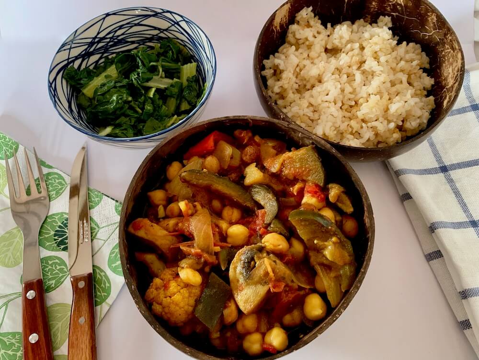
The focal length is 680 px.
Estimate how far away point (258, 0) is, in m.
0.538
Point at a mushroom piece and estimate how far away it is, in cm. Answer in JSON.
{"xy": [256, 277], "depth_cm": 37.4}
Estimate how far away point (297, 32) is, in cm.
47.7
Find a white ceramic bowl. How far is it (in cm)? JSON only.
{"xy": [121, 40], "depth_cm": 47.9}
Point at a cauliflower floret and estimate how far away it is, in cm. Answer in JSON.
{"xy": [172, 297], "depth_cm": 37.3}
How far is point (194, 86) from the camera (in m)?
0.474
